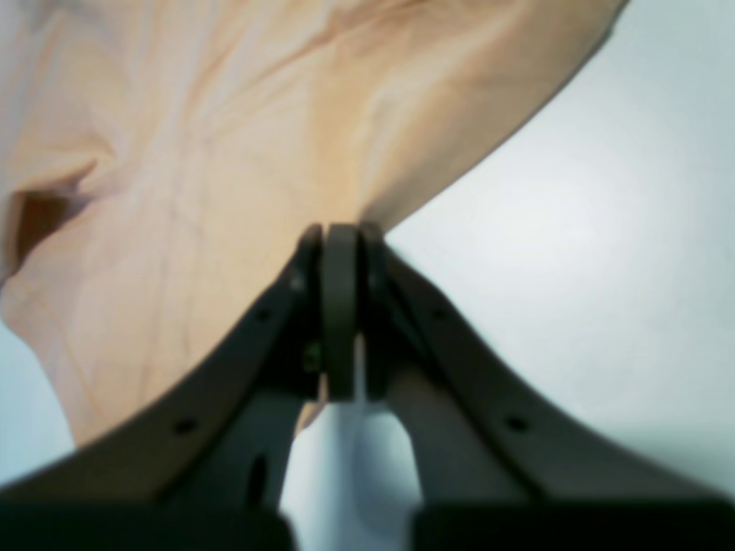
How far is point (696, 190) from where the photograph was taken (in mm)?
112

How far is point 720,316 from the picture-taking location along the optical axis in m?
0.106

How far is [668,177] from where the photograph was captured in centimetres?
11.4

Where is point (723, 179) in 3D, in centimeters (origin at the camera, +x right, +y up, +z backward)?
(9.1, 2.5, -11.0)

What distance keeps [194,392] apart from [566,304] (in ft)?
0.331

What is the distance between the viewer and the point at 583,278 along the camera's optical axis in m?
0.119

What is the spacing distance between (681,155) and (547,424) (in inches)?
3.80

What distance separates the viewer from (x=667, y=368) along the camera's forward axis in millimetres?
109

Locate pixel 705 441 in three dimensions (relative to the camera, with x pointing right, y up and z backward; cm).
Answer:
(8.3, -4.1, -10.5)

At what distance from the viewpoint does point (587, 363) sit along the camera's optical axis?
4.59 inches

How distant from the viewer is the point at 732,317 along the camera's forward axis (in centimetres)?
10.6

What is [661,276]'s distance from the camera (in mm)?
112

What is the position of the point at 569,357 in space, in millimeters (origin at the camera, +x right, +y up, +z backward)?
(56, -23, -119)

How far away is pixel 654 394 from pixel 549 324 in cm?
3.0

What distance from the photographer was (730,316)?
0.347ft

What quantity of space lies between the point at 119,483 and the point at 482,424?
0.046m
